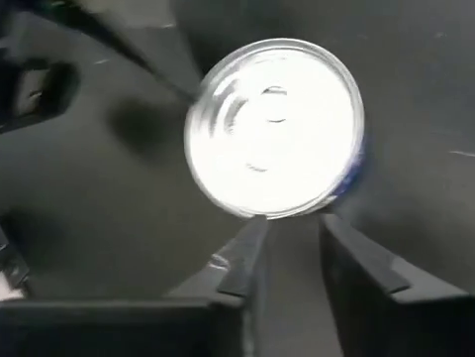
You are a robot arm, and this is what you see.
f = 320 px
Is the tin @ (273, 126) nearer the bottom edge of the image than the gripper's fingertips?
no
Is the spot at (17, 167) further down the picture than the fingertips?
no
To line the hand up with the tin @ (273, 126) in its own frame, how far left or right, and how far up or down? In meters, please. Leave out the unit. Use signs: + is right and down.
[-0.009, -0.025]
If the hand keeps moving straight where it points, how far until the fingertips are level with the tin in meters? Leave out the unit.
0.052
